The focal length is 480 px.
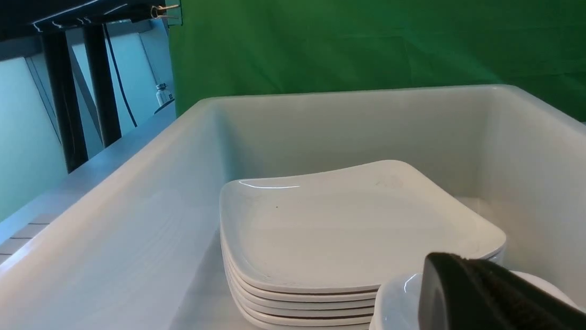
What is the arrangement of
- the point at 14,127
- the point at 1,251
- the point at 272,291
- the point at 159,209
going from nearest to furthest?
the point at 272,291, the point at 159,209, the point at 1,251, the point at 14,127

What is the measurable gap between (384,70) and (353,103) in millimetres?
58

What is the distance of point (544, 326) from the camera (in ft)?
0.281

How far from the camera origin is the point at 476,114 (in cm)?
60.2

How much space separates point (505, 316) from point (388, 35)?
554mm

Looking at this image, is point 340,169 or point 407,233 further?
point 340,169

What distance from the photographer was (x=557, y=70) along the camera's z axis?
23.81 inches

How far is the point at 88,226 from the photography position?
0.312 meters

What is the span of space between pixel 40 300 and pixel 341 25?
1.534 feet

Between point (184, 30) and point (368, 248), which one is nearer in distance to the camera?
point (368, 248)

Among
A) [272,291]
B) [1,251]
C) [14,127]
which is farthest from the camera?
[14,127]

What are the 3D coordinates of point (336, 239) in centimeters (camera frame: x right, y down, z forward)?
(4.1, 7.0, 45.4)

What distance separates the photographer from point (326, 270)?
401mm

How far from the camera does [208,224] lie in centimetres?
55.3

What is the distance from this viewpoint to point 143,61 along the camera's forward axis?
256.9 centimetres

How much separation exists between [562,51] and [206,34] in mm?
442

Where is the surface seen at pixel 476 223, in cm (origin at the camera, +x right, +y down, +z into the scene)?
(16.5, 5.3, 43.8)

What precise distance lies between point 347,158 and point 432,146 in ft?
0.354

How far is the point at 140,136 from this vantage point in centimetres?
93.1

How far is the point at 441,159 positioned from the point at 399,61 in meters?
0.136

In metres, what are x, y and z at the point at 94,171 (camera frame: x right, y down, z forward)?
(-0.334, 0.011, 0.803)

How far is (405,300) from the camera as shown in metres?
0.311
